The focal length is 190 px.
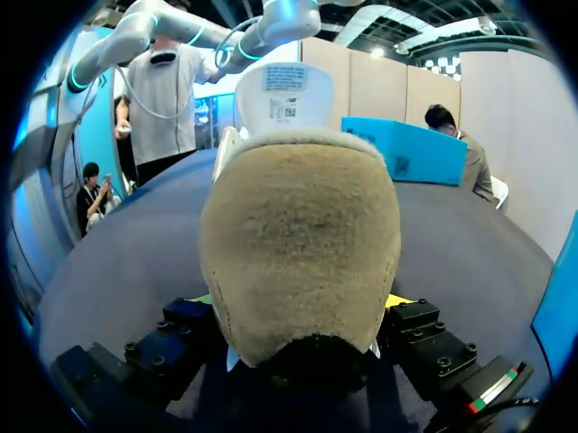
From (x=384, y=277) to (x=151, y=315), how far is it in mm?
171

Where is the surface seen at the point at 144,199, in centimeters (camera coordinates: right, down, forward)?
(-34.3, -4.8, 30.7)

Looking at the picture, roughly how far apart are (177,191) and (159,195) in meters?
0.047

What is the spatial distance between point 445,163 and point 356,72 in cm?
206.8

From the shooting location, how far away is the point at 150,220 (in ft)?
0.769

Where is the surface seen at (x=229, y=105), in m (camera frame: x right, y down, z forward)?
(-0.798, -1.287, 1.722)

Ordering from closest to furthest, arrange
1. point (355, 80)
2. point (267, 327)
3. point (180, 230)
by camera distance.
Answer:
point (267, 327), point (180, 230), point (355, 80)

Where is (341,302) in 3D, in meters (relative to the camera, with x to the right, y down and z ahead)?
(0.013, 0.026, 0.057)

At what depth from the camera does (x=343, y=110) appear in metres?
1.899

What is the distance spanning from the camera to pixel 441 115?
2.490ft

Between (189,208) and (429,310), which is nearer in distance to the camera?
(429,310)

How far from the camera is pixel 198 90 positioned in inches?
52.37

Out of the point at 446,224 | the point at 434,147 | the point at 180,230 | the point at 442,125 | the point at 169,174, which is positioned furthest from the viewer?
the point at 442,125

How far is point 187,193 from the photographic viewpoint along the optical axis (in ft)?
1.066

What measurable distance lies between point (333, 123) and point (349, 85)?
549mm

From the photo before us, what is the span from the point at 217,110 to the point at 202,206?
2072 millimetres

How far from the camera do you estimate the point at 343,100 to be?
1835 millimetres

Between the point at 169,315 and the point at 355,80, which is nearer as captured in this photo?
the point at 169,315

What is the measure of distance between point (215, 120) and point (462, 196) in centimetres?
227.1

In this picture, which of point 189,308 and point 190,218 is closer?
point 189,308

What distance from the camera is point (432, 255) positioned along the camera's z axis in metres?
0.179

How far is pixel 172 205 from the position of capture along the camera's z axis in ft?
0.921

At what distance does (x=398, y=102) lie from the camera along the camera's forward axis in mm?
1870
